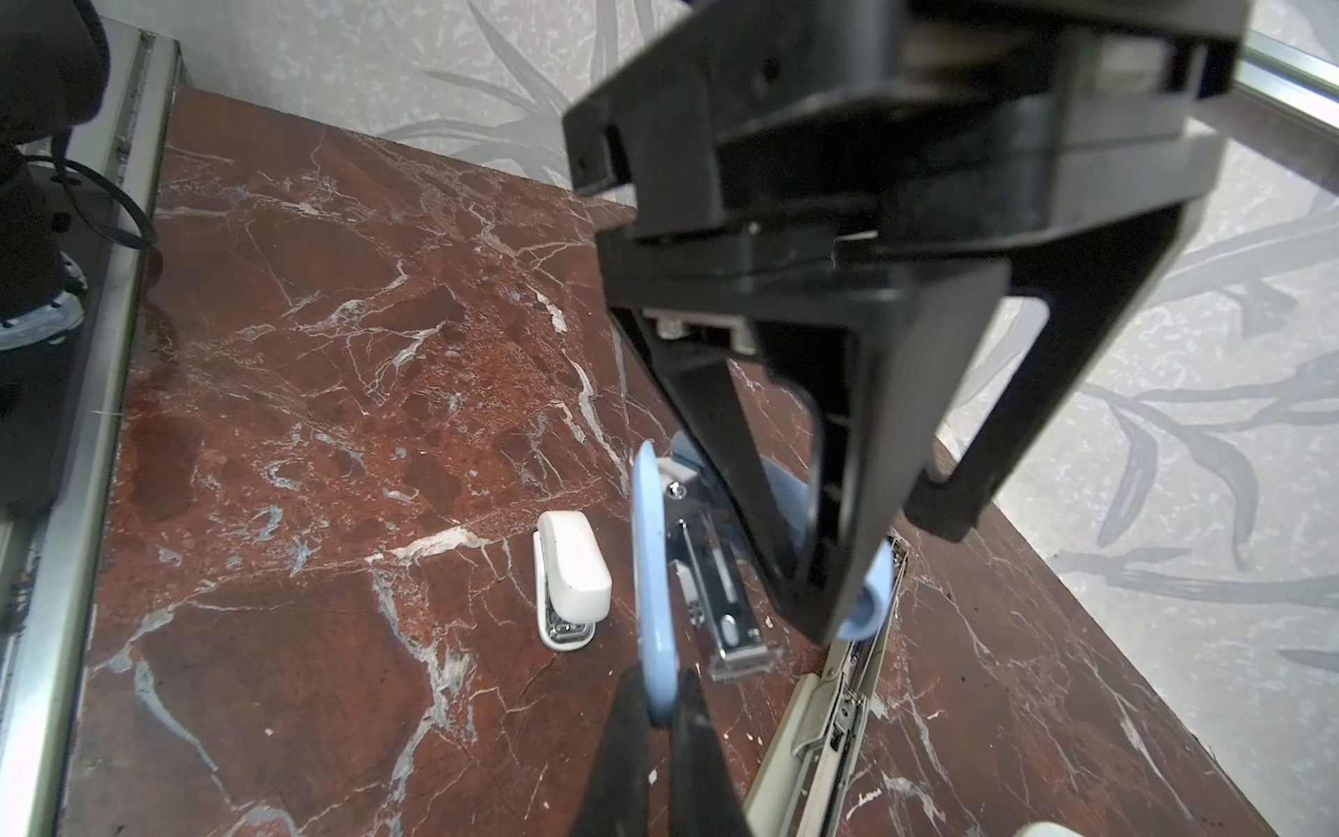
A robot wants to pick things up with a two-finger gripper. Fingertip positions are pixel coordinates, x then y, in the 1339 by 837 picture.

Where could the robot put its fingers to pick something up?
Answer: [[504, 580], [616, 588]]

